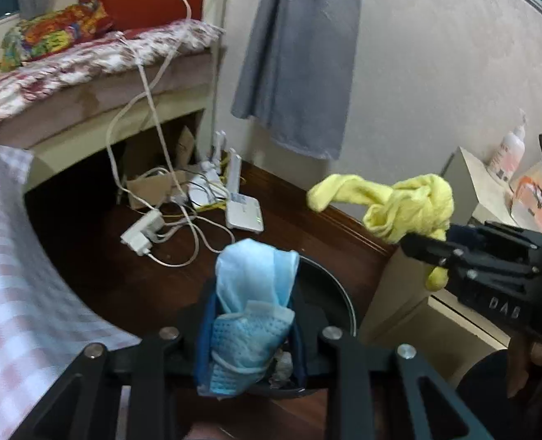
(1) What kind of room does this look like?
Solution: A bedroom
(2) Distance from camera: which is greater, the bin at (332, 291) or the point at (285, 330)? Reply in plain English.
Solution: The bin at (332, 291) lies farther out.
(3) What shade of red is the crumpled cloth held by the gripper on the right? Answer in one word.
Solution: Yellow
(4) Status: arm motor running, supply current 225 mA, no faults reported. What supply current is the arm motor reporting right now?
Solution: The arm motor is reporting a supply current of 225 mA.
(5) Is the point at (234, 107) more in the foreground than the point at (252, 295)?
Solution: no
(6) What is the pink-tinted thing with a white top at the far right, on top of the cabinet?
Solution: A pump bottle
